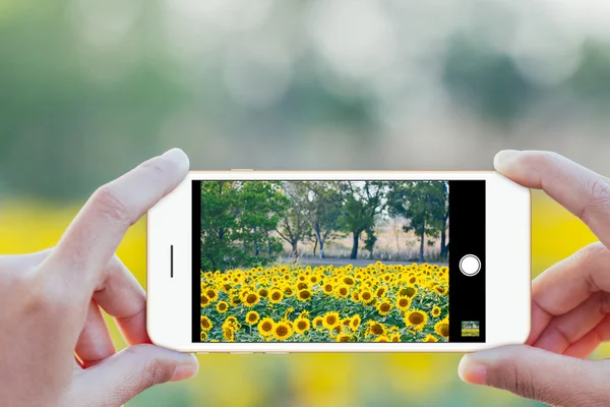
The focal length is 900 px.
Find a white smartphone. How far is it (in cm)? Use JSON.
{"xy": [340, 262], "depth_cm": 34.8}
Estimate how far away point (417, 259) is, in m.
0.336
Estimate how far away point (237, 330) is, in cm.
32.2
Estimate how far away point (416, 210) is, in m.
0.334
